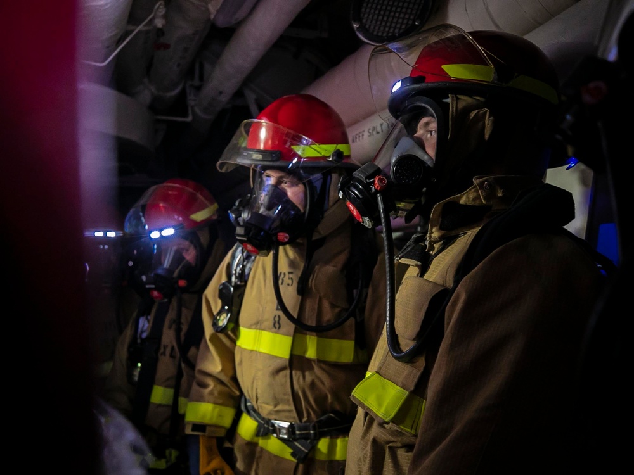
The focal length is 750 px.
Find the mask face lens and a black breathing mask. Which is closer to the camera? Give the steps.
Mask face lens: at (282, 186), depth ≈ 203.4 cm
Black breathing mask: at (397, 167), depth ≈ 146.4 cm
Comparison: 146.4 < 203.4
Answer: black breathing mask
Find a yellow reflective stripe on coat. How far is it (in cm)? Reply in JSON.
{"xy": [300, 346], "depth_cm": 187.8}
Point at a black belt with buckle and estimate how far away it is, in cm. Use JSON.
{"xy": [298, 430], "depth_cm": 184.0}
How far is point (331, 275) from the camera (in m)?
1.911
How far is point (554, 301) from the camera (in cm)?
118.7
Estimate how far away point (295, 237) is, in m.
1.979
